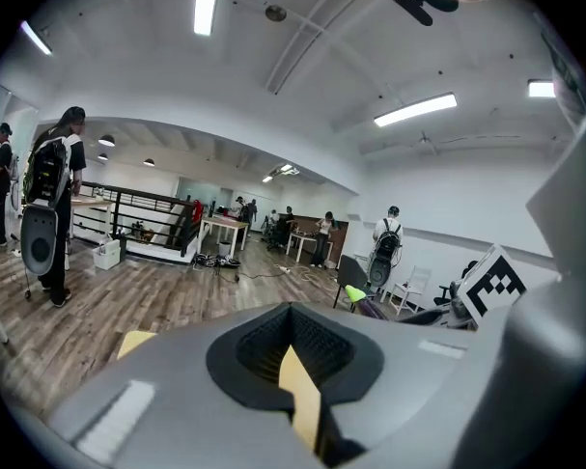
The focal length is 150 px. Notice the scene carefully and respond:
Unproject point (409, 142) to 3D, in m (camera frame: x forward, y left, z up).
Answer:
(2.372, -2.570, 2.015)

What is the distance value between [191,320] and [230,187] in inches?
214.22

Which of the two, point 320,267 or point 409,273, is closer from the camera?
point 409,273

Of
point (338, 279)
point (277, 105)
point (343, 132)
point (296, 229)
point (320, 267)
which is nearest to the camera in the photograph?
point (338, 279)

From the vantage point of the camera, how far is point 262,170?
585.8 cm

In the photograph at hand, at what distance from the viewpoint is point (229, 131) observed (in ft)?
6.77

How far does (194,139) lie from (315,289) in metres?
6.48

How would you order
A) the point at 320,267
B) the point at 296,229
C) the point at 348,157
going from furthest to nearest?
1. the point at 296,229
2. the point at 320,267
3. the point at 348,157

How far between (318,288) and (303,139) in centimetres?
302.5

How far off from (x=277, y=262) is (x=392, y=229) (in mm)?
2714

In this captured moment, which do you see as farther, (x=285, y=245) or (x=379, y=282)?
(x=285, y=245)

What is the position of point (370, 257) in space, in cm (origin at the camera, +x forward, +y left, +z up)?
(236.7, -134.9, -39.9)

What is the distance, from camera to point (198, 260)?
2.32 m

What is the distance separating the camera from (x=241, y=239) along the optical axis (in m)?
4.70

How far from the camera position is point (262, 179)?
233.66 inches

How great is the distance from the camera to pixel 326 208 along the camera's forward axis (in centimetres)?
520.3

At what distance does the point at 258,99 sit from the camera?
213.2cm

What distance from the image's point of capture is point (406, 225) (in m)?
2.70

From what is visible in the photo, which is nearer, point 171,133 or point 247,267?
point 247,267

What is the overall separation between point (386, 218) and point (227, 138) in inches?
119.99

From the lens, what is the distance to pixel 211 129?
192.9 cm

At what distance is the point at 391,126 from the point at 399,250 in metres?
2.63

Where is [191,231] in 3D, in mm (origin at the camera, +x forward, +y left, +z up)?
(2700, 2130, 67)
